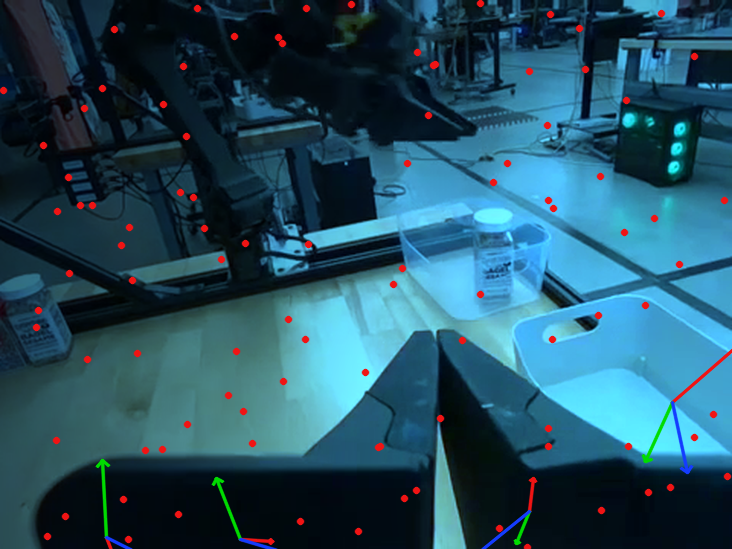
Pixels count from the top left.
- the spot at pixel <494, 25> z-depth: 5307 millimetres
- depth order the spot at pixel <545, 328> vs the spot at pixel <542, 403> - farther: The spot at pixel <545, 328>
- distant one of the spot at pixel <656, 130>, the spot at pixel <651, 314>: The spot at pixel <656, 130>
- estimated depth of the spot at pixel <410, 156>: 4422 millimetres
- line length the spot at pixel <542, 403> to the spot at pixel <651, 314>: 436 millimetres
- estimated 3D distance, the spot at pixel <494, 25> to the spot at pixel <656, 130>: 2825 millimetres
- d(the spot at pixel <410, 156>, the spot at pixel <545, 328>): 4131 millimetres
